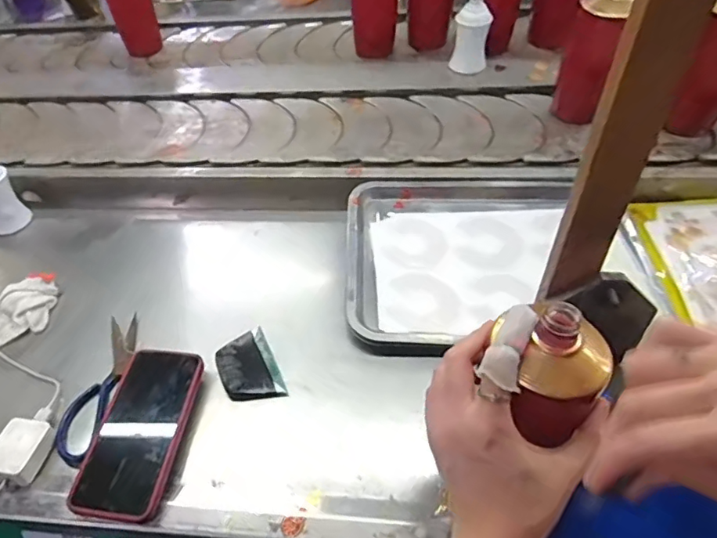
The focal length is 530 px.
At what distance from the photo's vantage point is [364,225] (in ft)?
2.282

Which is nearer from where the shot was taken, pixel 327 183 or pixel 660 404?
pixel 660 404

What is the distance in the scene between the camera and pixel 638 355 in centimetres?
31.1

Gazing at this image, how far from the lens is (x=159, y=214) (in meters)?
0.818

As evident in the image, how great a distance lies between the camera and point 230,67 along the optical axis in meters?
0.971

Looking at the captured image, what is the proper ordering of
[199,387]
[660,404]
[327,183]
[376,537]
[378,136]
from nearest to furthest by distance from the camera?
[660,404]
[376,537]
[199,387]
[327,183]
[378,136]

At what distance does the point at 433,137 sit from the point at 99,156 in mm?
523

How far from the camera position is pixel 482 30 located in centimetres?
89.3

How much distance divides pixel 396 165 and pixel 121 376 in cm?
46.3

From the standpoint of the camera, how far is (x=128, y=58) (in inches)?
40.00

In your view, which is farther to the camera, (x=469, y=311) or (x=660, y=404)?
(x=469, y=311)

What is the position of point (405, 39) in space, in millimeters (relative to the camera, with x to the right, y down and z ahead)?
(88, -457, 1057)

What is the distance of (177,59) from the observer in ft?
3.333

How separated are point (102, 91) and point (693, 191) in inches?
37.69

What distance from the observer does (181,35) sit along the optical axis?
1.087 m

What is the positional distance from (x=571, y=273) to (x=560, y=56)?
0.623 m

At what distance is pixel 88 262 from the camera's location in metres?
0.676

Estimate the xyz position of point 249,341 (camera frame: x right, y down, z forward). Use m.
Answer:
(-0.124, 0.080, 0.587)

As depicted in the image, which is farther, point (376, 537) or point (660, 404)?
point (376, 537)

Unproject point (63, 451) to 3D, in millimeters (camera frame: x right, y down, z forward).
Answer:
(-288, 177, 496)

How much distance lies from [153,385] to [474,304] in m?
0.363

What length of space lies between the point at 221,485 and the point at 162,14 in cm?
122.0

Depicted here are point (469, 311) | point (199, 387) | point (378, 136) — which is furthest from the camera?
point (378, 136)
